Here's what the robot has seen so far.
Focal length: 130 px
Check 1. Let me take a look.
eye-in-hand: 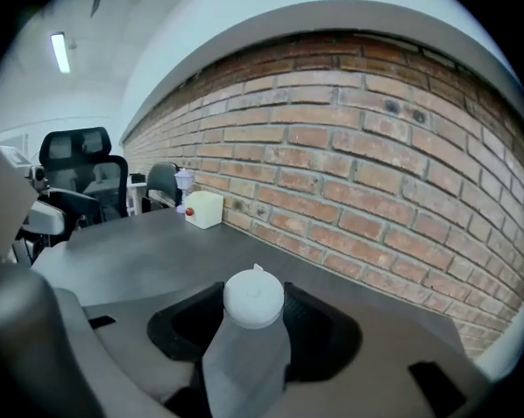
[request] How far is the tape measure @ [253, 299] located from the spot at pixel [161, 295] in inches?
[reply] They're about 8.5 in apart.
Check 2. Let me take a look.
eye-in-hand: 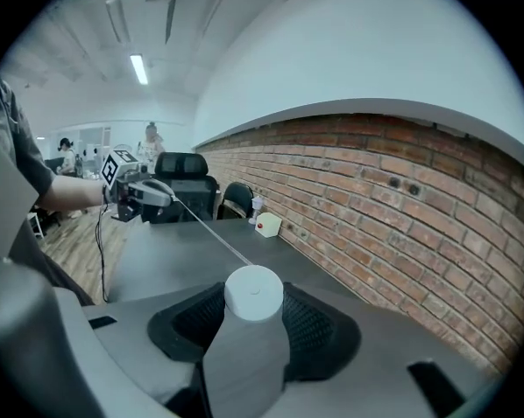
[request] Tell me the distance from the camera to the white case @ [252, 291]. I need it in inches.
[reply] I'd say 3.8 in.
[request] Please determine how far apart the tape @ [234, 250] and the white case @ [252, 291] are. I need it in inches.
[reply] About 20.2 in, straight-line.
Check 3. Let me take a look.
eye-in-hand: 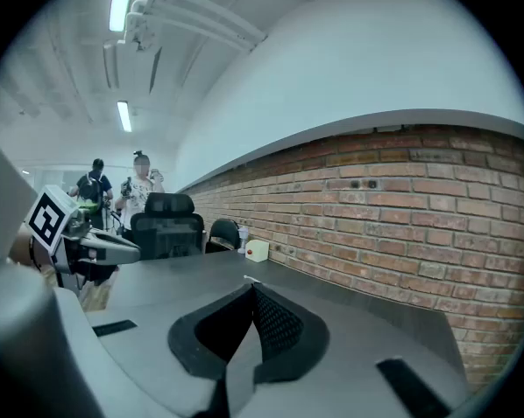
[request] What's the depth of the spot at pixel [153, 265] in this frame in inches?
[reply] It's roughly 20.5 in from the lens.
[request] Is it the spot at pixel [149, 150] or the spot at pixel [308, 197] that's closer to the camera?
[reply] The spot at pixel [308, 197] is nearer the lens.
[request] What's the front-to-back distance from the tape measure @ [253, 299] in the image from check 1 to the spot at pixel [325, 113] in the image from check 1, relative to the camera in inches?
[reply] The spot at pixel [325, 113] in the image from check 1 sits 7.4 in further back.
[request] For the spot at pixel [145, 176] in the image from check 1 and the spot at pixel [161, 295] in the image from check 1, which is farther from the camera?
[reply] I'd go with the spot at pixel [145, 176] in the image from check 1.
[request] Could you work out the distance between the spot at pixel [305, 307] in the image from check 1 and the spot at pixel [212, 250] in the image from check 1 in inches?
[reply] Just about 12.8 in.
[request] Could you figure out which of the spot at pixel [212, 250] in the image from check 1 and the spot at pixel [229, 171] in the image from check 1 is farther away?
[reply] The spot at pixel [229, 171] in the image from check 1 is the farther one.
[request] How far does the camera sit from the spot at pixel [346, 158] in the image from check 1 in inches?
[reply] The depth is 11.0 in.
